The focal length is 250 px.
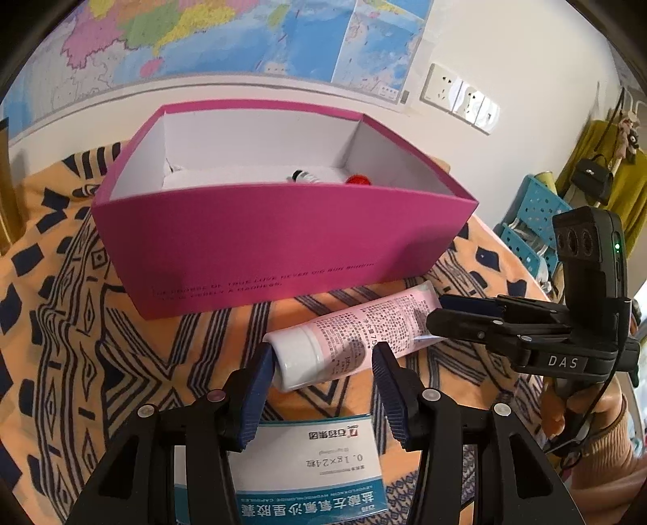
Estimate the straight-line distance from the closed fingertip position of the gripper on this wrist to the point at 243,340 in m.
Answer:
0.070

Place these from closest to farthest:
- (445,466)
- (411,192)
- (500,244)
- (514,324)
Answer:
(445,466), (514,324), (411,192), (500,244)

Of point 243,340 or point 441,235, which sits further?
point 441,235

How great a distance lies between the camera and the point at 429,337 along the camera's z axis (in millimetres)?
166

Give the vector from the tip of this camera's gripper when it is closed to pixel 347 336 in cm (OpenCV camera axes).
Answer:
(1.2, -0.7, 0.1)

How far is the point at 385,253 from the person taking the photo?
0.664 ft

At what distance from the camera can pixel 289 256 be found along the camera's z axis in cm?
16.3

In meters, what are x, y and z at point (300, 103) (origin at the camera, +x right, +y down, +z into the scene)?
(-0.033, -0.246, 0.274)

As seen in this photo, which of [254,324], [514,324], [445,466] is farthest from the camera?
[254,324]

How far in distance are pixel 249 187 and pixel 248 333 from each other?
10.7 cm

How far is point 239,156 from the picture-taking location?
30.7 cm

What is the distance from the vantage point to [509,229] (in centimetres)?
71.3

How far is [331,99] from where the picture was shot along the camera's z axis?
0.319 metres

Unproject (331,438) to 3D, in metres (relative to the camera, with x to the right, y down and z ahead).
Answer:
(0.004, 0.088, 0.122)

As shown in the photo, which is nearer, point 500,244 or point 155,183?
point 155,183

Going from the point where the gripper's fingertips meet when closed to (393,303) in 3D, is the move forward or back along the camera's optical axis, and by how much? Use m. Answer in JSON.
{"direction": "forward", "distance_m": 0.031}

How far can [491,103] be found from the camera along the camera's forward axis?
1.190 ft

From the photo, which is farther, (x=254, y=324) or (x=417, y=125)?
(x=417, y=125)

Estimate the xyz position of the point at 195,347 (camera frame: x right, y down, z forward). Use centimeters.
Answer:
(-9.1, 4.5, 15.5)

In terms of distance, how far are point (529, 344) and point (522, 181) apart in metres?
0.866

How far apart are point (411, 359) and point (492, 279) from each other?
219 millimetres

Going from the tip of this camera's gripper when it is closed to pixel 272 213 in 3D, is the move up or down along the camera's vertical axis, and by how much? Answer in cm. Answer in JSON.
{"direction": "up", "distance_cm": 7.3}

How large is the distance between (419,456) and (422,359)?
0.084 meters

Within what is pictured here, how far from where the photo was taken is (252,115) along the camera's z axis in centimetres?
26.5

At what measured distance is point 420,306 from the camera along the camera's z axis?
0.169 meters

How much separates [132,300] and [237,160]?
0.257 meters

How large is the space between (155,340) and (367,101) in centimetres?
44.3
